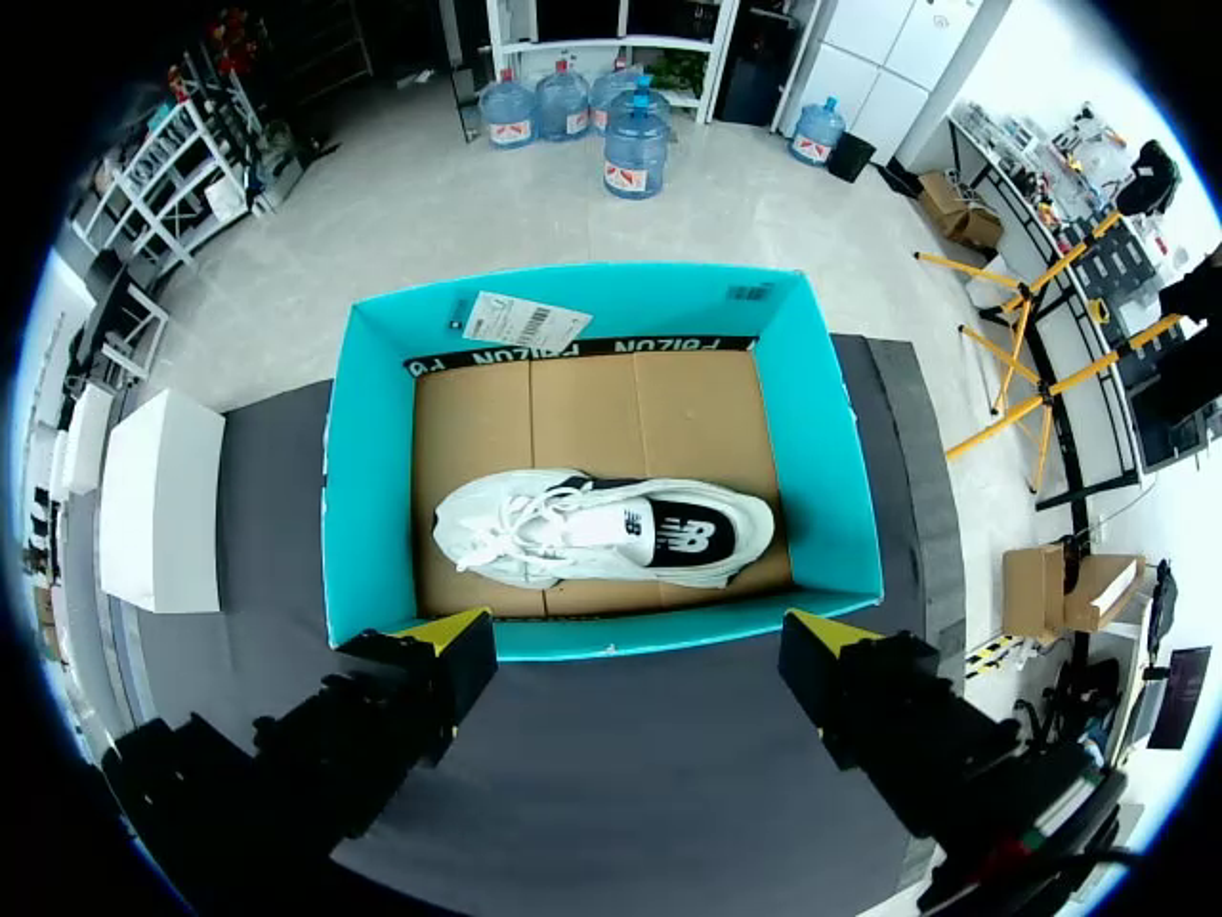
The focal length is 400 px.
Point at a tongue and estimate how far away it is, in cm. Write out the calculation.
Pixel: (621, 526)
Edges: (524, 532), (653, 532)
Apparent span = 653 - 524 = 129 px
True span ~ 10.0 cm
Depth = focal length * true span / apparent span = 400 * 10.0 / 129 = 31.0 cm
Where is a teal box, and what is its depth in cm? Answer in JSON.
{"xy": [401, 329], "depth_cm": 31.4}
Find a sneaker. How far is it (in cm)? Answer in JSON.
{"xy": [531, 530], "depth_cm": 30.1}
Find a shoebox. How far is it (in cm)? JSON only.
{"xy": [697, 371], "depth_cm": 43.4}
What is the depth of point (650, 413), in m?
0.420
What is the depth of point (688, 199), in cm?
151.9
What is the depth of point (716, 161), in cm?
163.1
